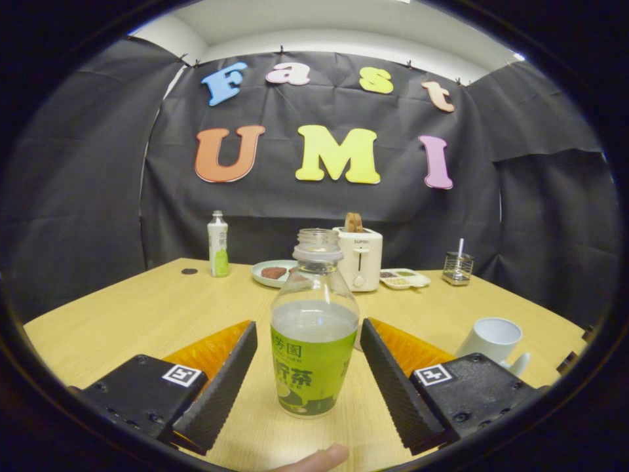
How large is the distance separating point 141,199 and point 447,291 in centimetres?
122.8

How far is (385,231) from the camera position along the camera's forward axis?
816mm

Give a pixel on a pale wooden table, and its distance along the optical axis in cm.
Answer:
(148,314), 26.3 cm

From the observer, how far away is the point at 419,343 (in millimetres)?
102

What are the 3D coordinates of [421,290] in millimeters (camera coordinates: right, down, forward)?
(301, 172, 520)

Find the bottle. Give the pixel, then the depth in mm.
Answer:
[313,341], 109 mm

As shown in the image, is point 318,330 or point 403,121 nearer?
point 318,330

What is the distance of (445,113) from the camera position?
2.596 ft

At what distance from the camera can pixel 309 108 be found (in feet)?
2.59

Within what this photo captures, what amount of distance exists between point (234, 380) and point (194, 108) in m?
1.18

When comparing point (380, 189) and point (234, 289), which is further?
point (380, 189)

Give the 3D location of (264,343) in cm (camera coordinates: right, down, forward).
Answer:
(-7.4, 18.1, 26.7)

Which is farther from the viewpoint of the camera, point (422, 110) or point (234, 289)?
point (422, 110)

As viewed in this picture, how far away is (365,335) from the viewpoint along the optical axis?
13.5cm

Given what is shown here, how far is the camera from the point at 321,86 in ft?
2.57

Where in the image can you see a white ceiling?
[331, 21]

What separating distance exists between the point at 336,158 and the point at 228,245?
591 mm

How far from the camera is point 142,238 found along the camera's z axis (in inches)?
27.95

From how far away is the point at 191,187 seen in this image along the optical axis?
75.8 cm

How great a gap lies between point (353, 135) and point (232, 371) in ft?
3.12
